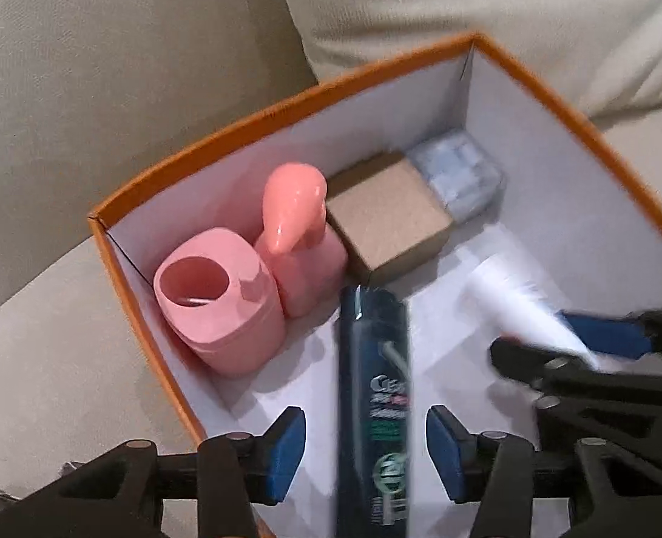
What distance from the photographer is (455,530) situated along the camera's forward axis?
0.199 metres

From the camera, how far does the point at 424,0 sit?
241 millimetres

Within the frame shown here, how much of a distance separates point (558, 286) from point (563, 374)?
0.137 meters

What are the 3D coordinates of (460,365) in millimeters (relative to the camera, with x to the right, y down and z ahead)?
(71, 53, 241)

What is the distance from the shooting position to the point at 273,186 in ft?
0.619

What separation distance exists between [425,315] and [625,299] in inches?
4.53

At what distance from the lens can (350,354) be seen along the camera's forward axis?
0.215m

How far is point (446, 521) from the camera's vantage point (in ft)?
0.663

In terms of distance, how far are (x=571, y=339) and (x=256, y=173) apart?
0.160 meters

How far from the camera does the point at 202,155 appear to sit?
187 mm

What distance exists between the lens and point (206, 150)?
0.187 m

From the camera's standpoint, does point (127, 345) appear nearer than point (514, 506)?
No

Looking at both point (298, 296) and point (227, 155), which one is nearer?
point (227, 155)

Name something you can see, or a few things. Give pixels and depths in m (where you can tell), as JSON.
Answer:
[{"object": "clear plastic box", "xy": [458, 174]}, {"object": "brown cardboard box", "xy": [391, 220], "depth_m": 0.234}, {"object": "white bottle", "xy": [510, 305]}, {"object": "orange box", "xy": [270, 115], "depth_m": 0.194}, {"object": "pink pump bottle", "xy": [297, 232], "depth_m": 0.186}, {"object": "pink cup", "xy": [218, 311], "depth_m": 0.191}]

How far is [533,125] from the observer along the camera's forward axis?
216 millimetres

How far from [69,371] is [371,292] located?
19.9cm

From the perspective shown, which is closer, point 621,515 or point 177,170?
point 621,515

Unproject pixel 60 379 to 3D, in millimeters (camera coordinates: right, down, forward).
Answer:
(-178, 67, 254)
